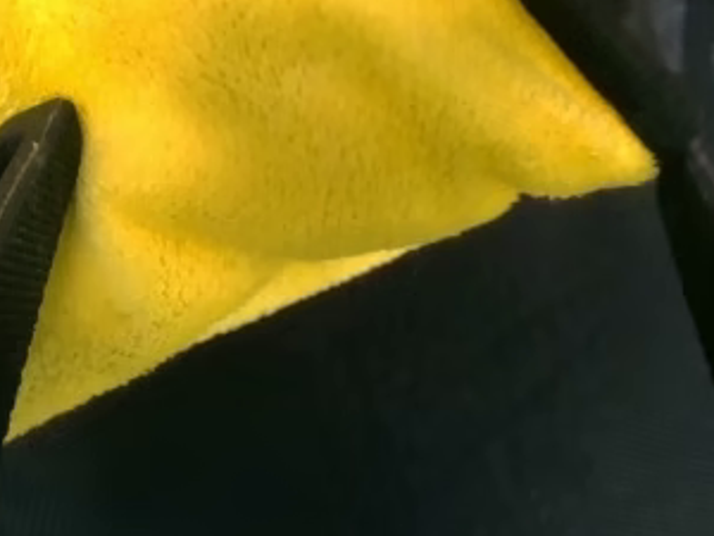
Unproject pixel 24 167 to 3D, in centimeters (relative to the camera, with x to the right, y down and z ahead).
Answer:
(-4.3, -1.3, 9.6)

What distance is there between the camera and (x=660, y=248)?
19.2 centimetres

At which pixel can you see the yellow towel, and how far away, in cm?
(136, 15), 11.1 cm

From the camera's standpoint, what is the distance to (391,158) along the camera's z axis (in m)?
0.123

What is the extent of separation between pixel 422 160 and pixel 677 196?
3.7 centimetres

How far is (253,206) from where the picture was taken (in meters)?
0.120

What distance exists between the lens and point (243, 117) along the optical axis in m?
0.117

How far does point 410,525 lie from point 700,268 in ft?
0.323

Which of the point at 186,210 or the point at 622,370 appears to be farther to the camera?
the point at 622,370

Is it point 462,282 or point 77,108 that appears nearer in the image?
point 77,108

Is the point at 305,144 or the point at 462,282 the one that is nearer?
the point at 305,144

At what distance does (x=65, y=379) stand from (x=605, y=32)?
135 millimetres

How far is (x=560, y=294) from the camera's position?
18.3cm

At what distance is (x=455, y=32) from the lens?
4.55 inches

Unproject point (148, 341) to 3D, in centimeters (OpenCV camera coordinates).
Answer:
(-3.4, 1.2, 12.4)

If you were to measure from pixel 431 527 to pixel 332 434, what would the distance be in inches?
1.40

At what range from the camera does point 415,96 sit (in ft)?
0.392

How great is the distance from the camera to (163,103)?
11.4 cm
